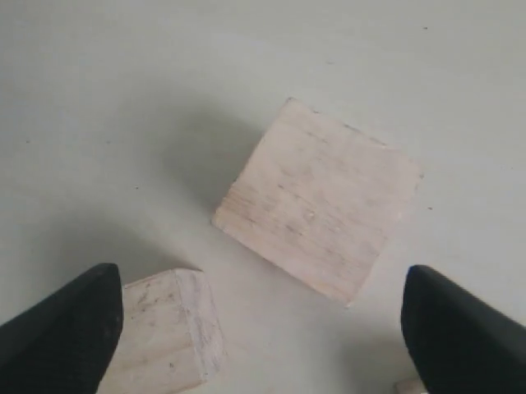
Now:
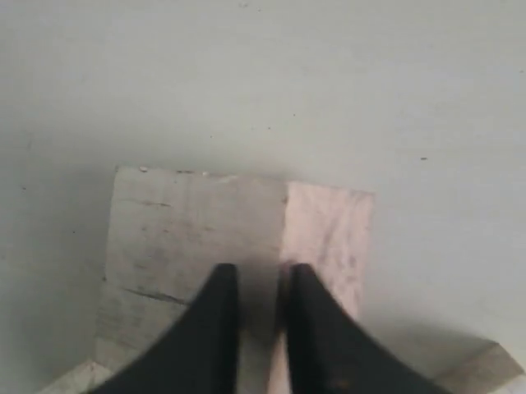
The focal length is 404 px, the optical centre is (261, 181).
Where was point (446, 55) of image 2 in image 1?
[460, 147]
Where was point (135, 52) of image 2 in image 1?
[235, 76]
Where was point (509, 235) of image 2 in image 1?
[475, 286]
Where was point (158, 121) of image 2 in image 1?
[236, 129]
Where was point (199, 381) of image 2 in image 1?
on the gripper
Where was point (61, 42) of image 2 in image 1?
[179, 51]
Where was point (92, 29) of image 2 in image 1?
[207, 50]
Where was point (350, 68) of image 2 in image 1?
[391, 135]
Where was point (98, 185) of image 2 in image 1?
[172, 162]
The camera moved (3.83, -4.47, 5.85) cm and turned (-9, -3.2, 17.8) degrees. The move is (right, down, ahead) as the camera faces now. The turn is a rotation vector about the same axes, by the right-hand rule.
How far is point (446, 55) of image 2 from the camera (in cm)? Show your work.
Same point in image 1: (460, 147)
Lens distortion: small
Corrected for the turn = (460, 147) rotated by (9, 3.2, -17.8) degrees = (465, 13)
Disparity in y = 13 − 55 = -42 px
Pixels from centre = 13 − 181 = -168 px
Depth = (focal length × move down − pixels from centre × move ahead) / disparity = (404 × (-4.47) − (-168) × 5.85) / (-42) = (-1805.88 − (-982.8)) / (-42) = -823.08 / (-42) = 19.6 cm
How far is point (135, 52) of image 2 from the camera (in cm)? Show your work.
Same point in image 1: (235, 76)
Lens distortion: small
Corrected for the turn = (235, 76) rotated by (9, 3.2, -17.8) degrees = (214, 17)
Disparity in x = 214 − 135 = 79 px
Pixels from centre = 214 − 261 = -47 px
Depth = (focal length × move right − pixels from centre × move ahead) / disparity = (404 × 3.83 − (-47) × 5.85) / 79 = (1547.32 − (-274.95)) / 79 = 1822.27 / 79 = 23.1 cm
